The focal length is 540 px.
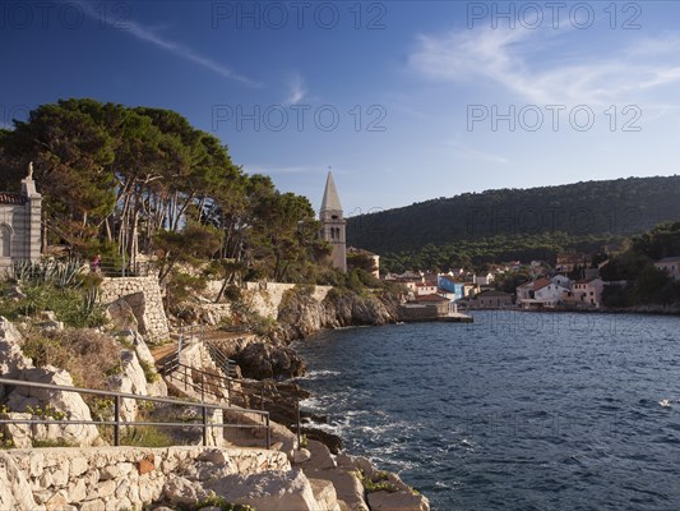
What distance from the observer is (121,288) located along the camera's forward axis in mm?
21837

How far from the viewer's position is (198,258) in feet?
118

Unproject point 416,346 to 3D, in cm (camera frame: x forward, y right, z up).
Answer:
(3963, 565, -674)

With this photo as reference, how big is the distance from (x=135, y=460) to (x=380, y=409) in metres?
15.1

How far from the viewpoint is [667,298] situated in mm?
74210

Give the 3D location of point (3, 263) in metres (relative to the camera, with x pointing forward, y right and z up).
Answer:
(20.31, -12.81, -0.32)

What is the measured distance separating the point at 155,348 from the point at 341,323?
125 ft

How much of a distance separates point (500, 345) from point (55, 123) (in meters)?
32.7

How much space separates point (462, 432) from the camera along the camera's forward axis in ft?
54.8

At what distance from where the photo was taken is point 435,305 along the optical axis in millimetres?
68449

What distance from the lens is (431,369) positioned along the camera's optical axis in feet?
94.4

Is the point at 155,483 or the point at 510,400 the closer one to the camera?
the point at 155,483

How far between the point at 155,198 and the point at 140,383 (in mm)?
29934

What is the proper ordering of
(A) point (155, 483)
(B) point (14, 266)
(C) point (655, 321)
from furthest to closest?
(C) point (655, 321) → (B) point (14, 266) → (A) point (155, 483)

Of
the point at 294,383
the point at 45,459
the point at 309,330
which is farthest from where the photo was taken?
the point at 309,330

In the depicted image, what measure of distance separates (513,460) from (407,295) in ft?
215

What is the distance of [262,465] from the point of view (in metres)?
7.86

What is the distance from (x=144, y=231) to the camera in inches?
1524

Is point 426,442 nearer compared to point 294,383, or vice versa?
point 426,442

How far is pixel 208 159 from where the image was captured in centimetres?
3601

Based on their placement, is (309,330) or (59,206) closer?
(59,206)

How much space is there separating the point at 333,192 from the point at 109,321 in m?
61.3

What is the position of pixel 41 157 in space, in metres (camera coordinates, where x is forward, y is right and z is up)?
(23.92, -13.37, 4.37)
